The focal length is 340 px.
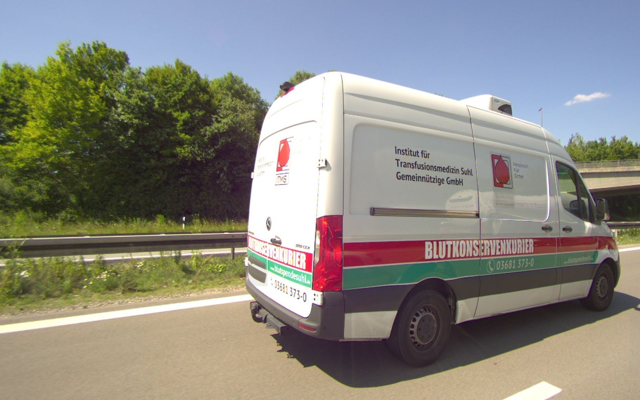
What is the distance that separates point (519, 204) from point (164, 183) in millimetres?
27292

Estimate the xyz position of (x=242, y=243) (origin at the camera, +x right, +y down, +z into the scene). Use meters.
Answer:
(-0.53, 0.29, 2.34)

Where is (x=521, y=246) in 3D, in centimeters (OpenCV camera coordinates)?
(237, 53, 396)

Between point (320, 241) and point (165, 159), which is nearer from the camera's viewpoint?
point (320, 241)

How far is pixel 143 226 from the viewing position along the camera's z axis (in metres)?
22.5

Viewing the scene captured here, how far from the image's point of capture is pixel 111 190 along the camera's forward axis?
25344mm

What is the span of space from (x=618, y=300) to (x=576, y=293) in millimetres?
556

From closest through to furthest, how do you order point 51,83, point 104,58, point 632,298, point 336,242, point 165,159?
point 51,83
point 104,58
point 336,242
point 632,298
point 165,159

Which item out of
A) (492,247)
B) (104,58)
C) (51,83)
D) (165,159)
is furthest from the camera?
(165,159)

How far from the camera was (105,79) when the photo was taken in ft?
6.50

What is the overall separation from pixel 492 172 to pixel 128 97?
3481mm

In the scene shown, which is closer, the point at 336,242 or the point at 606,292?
the point at 336,242

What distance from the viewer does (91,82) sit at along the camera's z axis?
194 centimetres

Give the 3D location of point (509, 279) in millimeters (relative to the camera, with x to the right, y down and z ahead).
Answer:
(2179, 877, 3880)

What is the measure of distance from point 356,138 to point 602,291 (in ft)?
19.0

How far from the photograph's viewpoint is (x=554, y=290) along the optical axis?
4212 mm

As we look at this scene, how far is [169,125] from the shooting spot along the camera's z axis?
88.9 ft

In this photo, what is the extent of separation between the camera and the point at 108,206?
81.8ft

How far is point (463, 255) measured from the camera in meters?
3.41

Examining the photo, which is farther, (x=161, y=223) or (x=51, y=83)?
(x=161, y=223)

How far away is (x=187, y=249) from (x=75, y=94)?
41.0 inches

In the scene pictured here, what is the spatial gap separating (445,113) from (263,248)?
233 centimetres

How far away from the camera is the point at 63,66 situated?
188 centimetres
